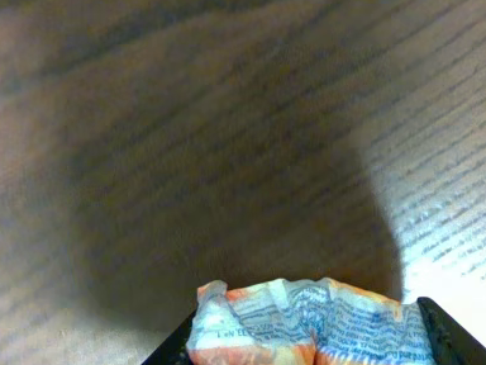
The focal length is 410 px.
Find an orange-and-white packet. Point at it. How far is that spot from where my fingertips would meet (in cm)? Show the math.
Where the fingertips would meet: pixel (305, 340), depth ≈ 9.5 cm
Orange-and-white packet: pixel (308, 349), depth ≈ 7.4 cm
Ahead = object depth - fingertip depth = 7.4 - 9.5 = -2.1 cm
Right of the fingertips ≈ 0.1 cm
Down from the fingertips ≈ -0.6 cm
Total distance = sqrt(ahead^2 + right^2 + down^2) = sqrt((-2.1)^2 + 0.1^2 + (-0.6)^2) = 2.2 cm
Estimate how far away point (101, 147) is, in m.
0.092
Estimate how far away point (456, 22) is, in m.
0.090
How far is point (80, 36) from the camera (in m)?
0.086
